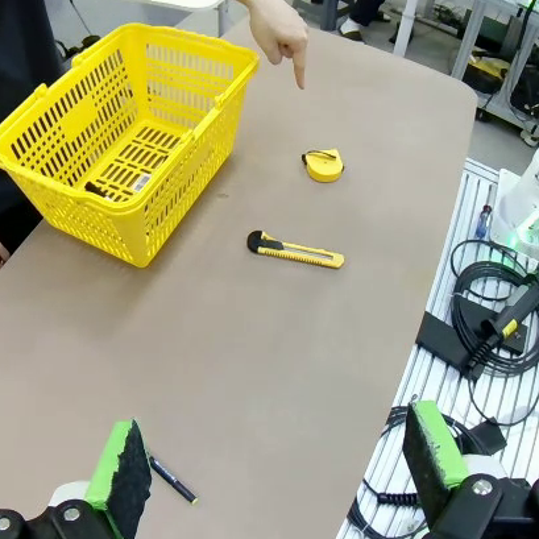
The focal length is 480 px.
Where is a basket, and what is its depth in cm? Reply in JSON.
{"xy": [129, 136], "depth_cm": 81.0}
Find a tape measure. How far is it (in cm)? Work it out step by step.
Location: (323, 164)
Opposite edges: (305, 166), (343, 166)
Size in the image = 343 − 305 = 38 px
Real size ≈ 6.5 cm
Depth = focal length × real size ÷ size in the image = 480 × 6.5 ÷ 38 = 82.1 cm
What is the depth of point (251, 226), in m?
0.727
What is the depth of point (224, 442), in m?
0.559
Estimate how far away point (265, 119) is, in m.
0.857
